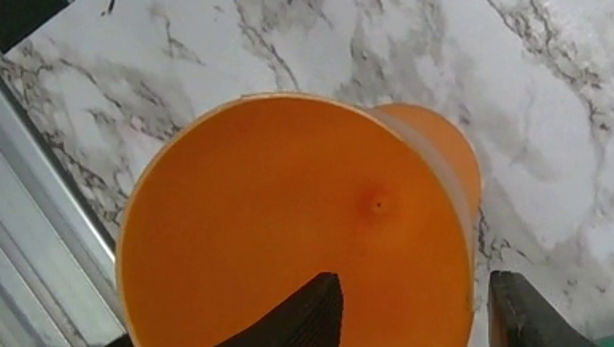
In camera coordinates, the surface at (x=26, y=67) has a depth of 359 millimeters.
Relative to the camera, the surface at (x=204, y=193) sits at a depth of 181 millimeters.
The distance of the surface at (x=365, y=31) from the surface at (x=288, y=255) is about 143 millimeters.
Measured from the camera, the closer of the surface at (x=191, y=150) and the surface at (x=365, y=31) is the surface at (x=191, y=150).
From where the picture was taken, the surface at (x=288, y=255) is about 202 millimeters away.
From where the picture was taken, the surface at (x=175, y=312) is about 176 millimeters away.
